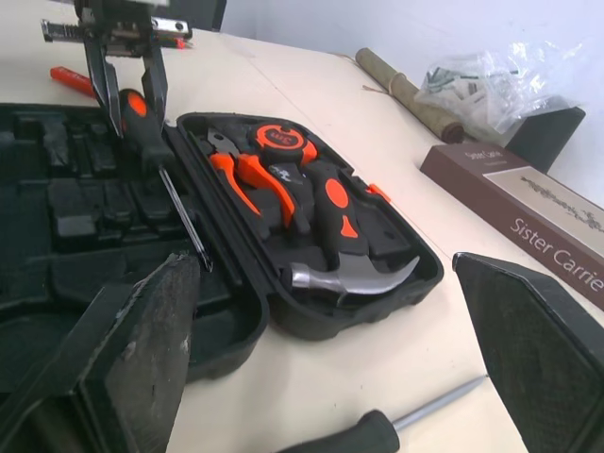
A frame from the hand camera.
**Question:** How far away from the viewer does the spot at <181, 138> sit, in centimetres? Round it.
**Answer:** 31 cm

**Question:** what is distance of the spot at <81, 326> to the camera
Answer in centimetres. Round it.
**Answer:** 6 cm

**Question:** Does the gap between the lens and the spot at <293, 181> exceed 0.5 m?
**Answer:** no

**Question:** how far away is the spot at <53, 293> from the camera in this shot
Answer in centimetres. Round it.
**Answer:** 18 cm

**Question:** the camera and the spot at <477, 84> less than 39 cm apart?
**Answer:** no

